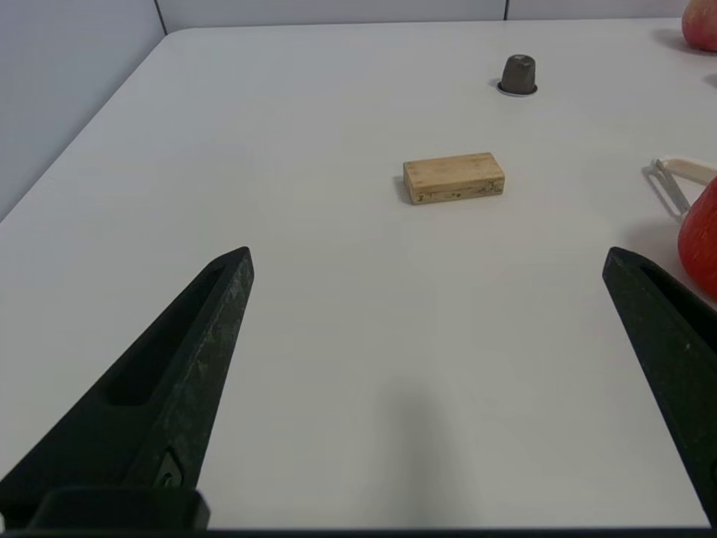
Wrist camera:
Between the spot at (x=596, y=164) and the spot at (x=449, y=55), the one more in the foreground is the spot at (x=596, y=164).
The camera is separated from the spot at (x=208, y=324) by 9cm.
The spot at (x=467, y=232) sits 28cm from the camera.
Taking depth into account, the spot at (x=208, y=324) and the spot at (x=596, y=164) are 32cm apart.
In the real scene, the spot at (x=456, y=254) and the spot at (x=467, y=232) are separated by 2cm, point to point.
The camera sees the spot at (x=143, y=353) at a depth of 9cm.
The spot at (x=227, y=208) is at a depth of 31cm.
